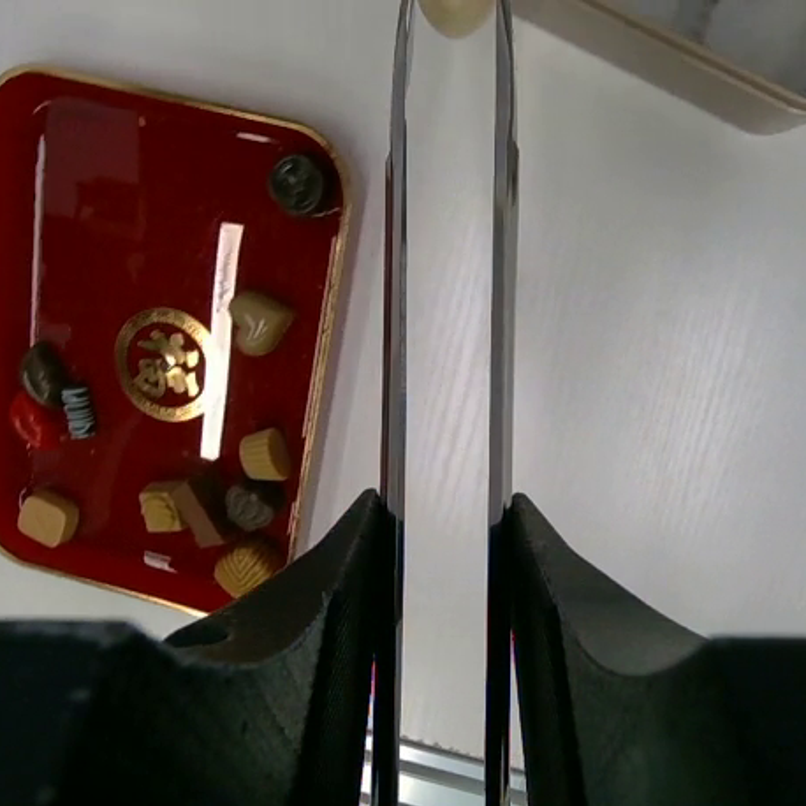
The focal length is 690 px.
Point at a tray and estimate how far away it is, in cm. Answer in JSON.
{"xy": [129, 212], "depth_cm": 31.3}
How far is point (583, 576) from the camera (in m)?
0.10
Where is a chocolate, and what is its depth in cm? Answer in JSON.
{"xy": [43, 370], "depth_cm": 33.1}
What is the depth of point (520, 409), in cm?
31.8
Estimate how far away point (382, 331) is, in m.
0.32
